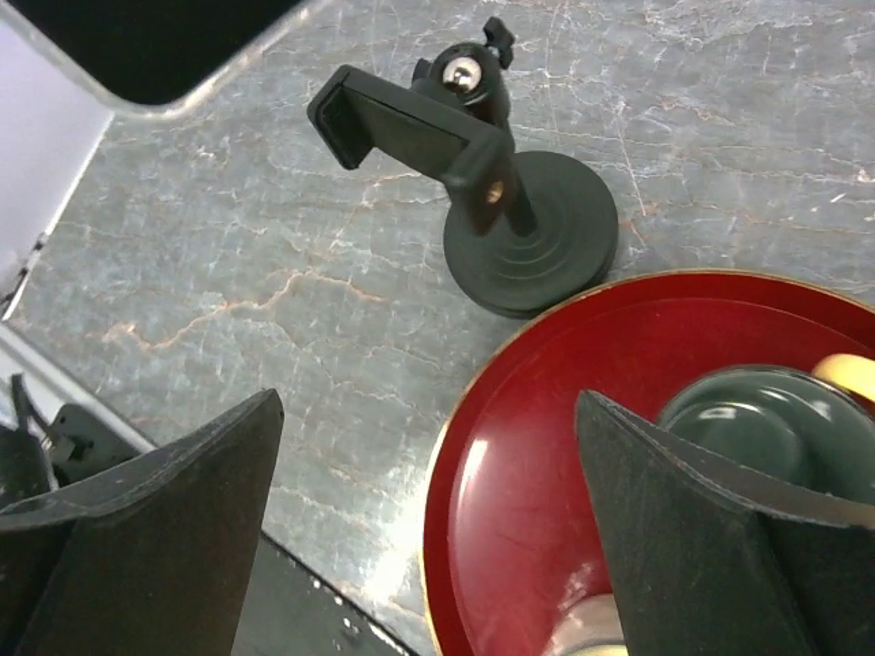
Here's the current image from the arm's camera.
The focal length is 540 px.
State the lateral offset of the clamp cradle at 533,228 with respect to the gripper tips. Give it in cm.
6.4 to the right

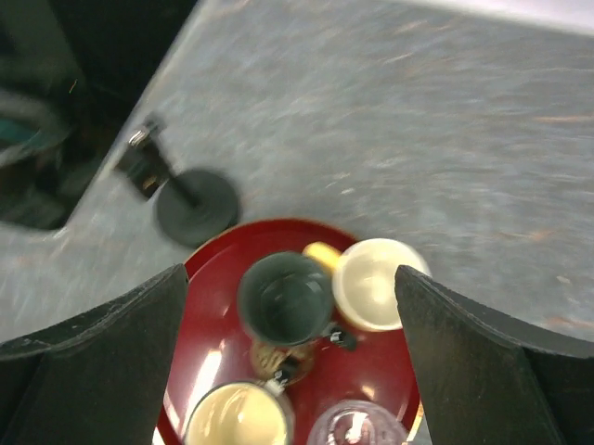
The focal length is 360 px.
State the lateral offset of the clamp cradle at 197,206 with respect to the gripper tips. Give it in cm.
11.9 to the left

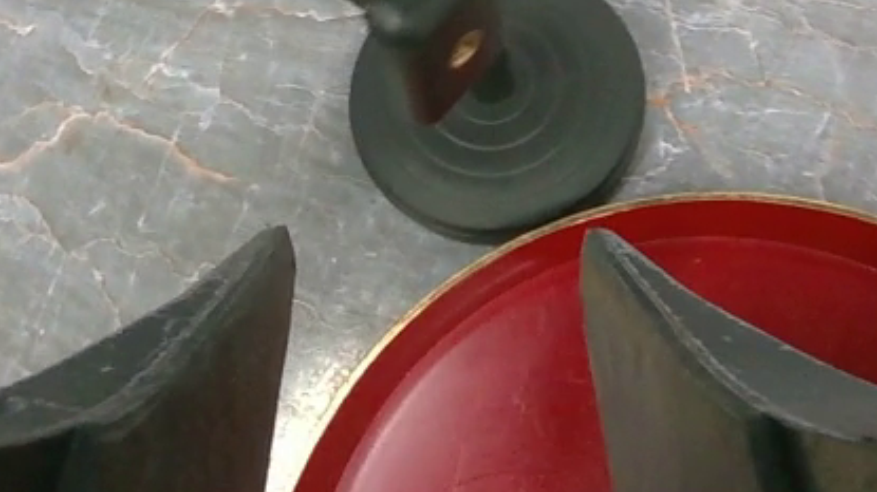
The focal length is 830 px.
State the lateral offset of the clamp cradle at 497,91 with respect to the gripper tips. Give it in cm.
2.0 to the right

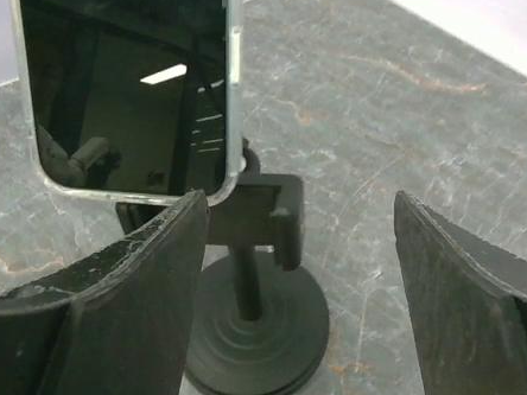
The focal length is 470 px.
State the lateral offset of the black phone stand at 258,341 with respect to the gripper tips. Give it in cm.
3.2 to the left

